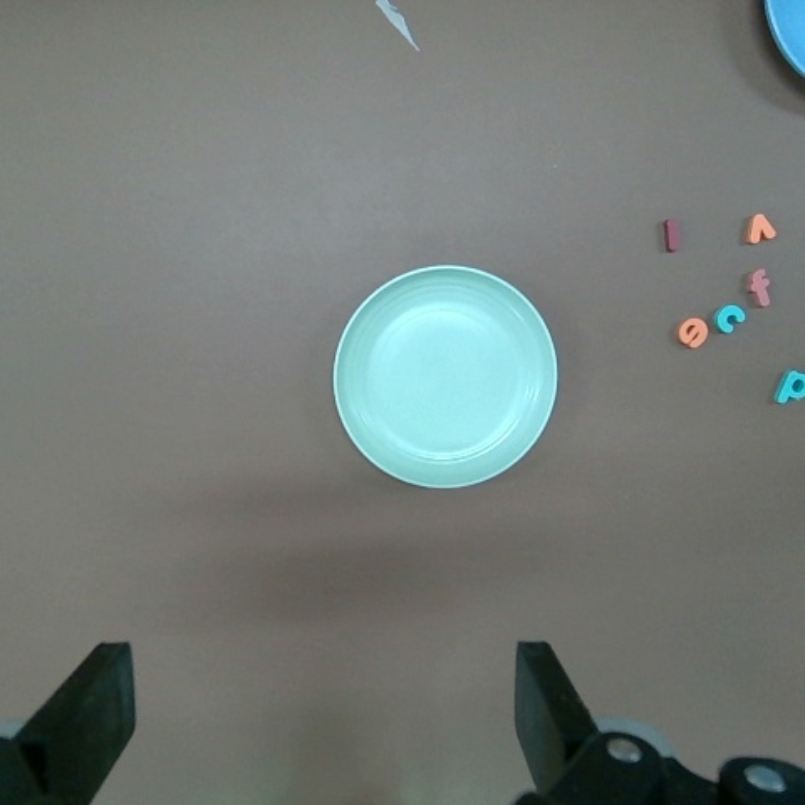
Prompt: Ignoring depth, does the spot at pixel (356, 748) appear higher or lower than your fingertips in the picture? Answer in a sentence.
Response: In the picture, the spot at pixel (356, 748) appears lower than the fingertips.

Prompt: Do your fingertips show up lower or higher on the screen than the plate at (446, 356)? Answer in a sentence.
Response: The fingertips are lower in the frame.

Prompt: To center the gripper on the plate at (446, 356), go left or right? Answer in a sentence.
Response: For the plate at (446, 356), it's right.

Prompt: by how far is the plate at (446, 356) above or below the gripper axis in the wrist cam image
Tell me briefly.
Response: Roughly 0.073 m up.

